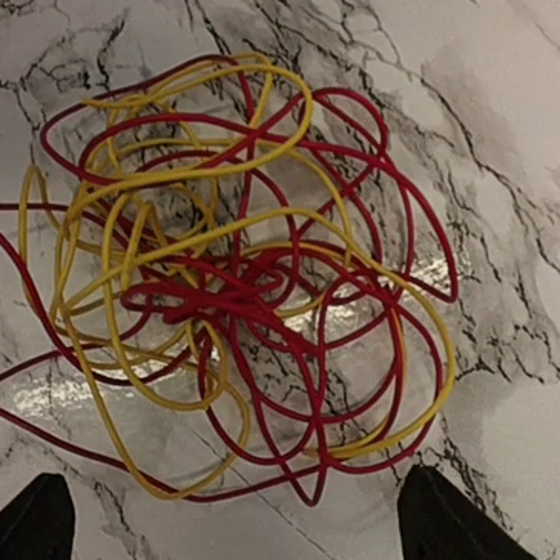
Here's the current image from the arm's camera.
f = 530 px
Would the jaws have to travel up or down in the wrist-cam image to be aimed directly at the bare marble? up
what sideways move puts the gripper in line with the bare marble? 12.1 centimetres to the right
The bare marble: still ahead of the fingertips after they advance 5 centimetres in the direction they face? yes
